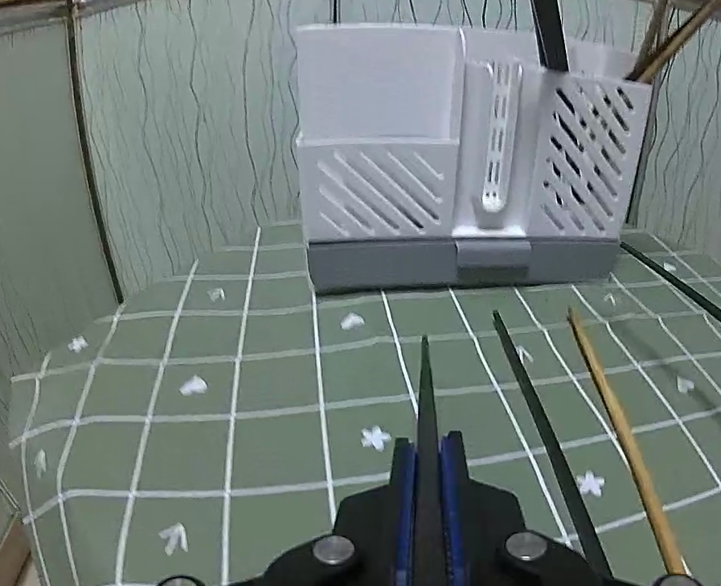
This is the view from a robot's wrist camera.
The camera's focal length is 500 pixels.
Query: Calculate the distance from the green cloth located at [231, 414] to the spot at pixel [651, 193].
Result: It's about 679 millimeters.
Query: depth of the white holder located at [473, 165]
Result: Approximately 317 millimeters.
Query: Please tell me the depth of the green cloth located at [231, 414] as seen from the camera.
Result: I'd say 254 millimeters.
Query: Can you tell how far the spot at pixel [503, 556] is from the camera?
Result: I'd estimate 71 millimeters.
